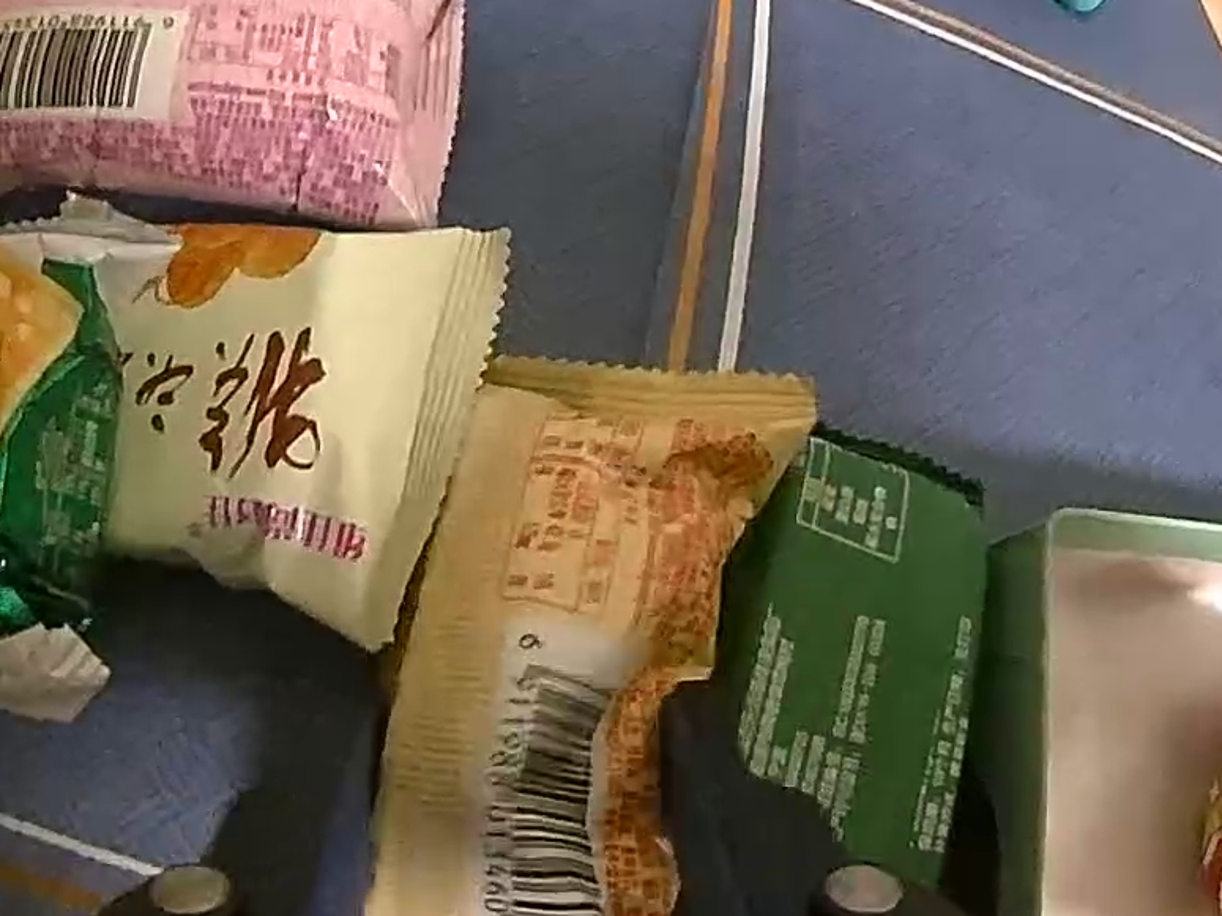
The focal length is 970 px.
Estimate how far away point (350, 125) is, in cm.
14.8
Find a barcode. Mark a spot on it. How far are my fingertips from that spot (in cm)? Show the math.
Where the fingertips would meet: pixel (512, 715), depth ≈ 13.1 cm
Barcode: pixel (538, 841), depth ≈ 11.3 cm
Ahead = object depth − fingertip depth = 11.3 − 13.1 = -1.8 cm
Right of the fingertips ≈ 0.3 cm
Down from the fingertips ≈ 1.2 cm
Straight-line distance = √(ahead² + right² + down²) = √((-1.8)² + 0.3² + 1.2²) = 2.2 cm
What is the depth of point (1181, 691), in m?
0.166
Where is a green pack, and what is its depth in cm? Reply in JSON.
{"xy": [853, 585], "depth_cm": 13.8}
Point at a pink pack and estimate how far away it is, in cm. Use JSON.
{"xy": [301, 93], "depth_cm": 14.5}
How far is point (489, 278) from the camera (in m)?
0.139
